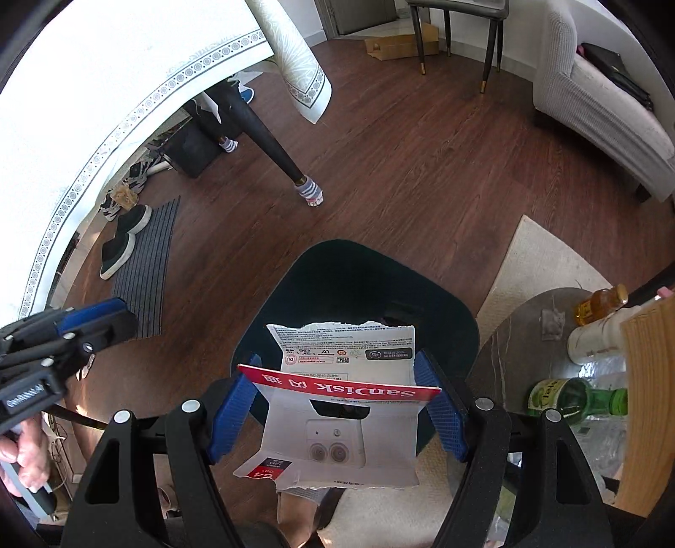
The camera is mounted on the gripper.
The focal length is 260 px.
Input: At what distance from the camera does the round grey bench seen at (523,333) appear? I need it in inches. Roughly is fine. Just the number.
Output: 13
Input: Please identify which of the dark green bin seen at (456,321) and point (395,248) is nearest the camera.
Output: dark green bin seen at (456,321)
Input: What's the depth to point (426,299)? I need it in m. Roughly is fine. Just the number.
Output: 0.26
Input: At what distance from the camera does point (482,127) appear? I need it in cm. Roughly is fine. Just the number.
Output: 67
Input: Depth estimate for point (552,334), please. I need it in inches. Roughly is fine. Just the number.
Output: 12
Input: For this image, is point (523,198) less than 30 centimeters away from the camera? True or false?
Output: false
